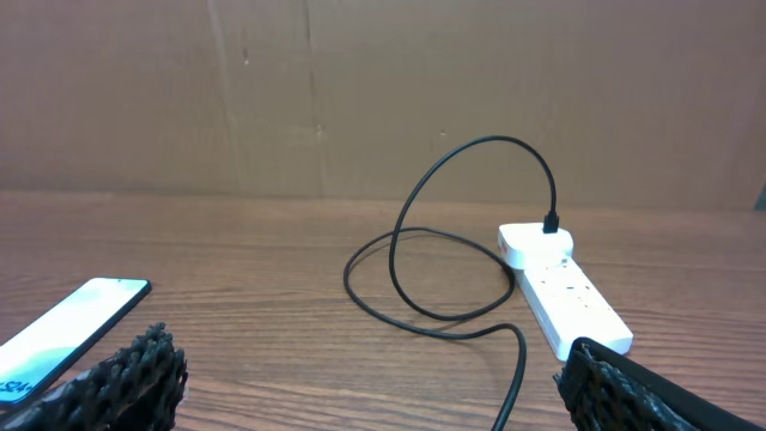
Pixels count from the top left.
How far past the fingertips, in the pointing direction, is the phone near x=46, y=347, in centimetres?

19 cm

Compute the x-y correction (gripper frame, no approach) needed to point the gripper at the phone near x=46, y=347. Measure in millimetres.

left 297 mm; down 179 mm

